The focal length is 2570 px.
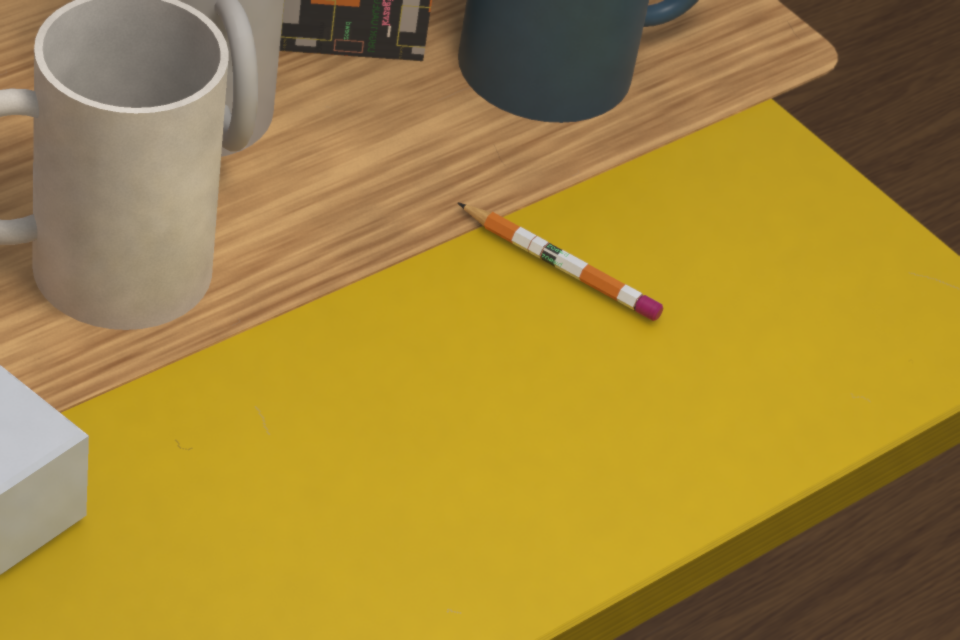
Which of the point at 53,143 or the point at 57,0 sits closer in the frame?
the point at 53,143

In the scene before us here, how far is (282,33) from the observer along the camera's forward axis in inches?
45.10

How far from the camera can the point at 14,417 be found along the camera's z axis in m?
0.914

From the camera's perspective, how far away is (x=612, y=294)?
106.2 cm

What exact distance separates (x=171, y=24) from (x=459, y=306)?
0.166 m

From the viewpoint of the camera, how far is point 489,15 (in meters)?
1.119

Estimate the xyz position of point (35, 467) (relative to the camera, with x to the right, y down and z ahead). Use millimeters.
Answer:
(-155, 52, 900)

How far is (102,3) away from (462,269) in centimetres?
18.9

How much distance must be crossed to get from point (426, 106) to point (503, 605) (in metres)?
0.280

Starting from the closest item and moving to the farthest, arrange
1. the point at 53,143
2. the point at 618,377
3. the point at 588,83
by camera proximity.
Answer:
1. the point at 53,143
2. the point at 618,377
3. the point at 588,83

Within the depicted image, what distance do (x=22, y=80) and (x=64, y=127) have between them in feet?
0.565

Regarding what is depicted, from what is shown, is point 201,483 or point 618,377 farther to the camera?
point 618,377

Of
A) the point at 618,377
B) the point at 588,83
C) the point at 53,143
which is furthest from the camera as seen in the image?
the point at 588,83

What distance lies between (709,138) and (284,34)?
0.195m

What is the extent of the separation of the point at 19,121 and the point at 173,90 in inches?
4.37

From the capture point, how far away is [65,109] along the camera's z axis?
947 mm

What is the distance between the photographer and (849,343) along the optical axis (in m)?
1.067

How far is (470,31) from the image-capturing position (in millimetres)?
1139

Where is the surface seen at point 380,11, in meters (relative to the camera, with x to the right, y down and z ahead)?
(-0.044, -0.136, 1.139)

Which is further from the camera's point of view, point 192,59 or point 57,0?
point 57,0

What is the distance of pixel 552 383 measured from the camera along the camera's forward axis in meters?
1.029

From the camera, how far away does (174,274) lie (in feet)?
3.302

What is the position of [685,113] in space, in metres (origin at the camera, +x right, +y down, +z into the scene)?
(0.092, -0.093, 1.159)
